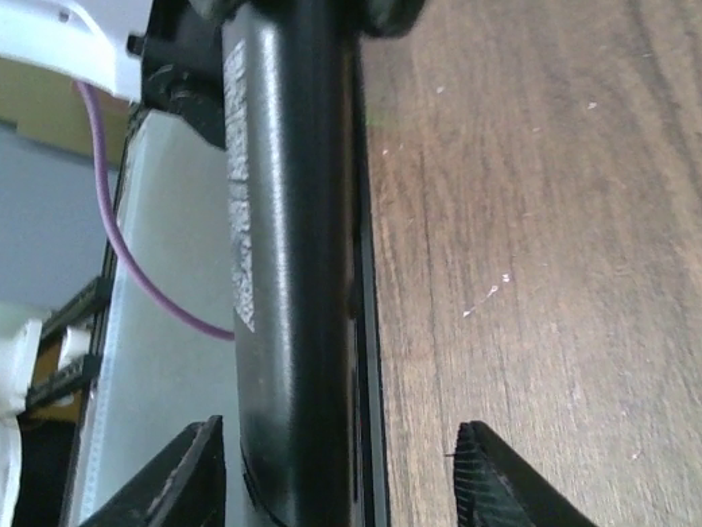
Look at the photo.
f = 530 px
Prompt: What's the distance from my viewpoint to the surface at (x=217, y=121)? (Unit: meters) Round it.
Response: 0.33

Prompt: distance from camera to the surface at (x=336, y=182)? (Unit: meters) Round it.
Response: 0.07

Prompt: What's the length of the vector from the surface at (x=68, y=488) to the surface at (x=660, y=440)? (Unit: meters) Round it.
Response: 0.73

